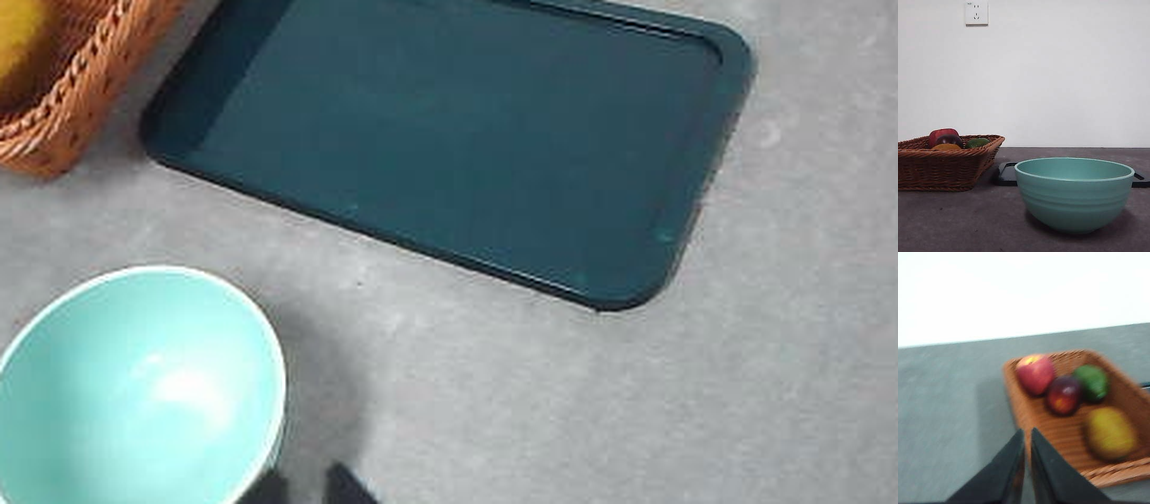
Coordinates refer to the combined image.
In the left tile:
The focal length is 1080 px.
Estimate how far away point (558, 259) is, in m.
0.467
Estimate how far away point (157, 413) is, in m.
0.456
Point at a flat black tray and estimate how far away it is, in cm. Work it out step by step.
Position in the image: (447, 116)
Edges: (207, 21), (708, 183)
Span in the image = sqrt((708 - 207)^2 + (183 - 21)^2) = 527 px
True span: about 27.0 cm
Distance = focal length * true span / span in the image = 1080 * 27.0 / 527 = 55.3 cm
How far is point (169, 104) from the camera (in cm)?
55.8
